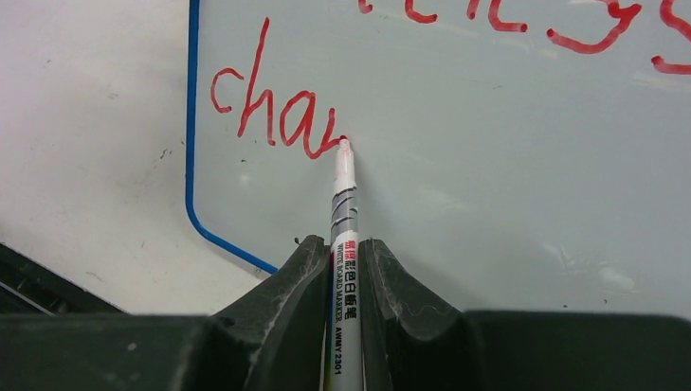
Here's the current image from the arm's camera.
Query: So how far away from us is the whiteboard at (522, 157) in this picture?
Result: 0.157 meters
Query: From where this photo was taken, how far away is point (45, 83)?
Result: 0.368 meters
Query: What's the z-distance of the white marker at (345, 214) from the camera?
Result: 0.149 meters
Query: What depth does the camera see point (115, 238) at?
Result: 0.292 meters
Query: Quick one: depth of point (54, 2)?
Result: 0.418 meters
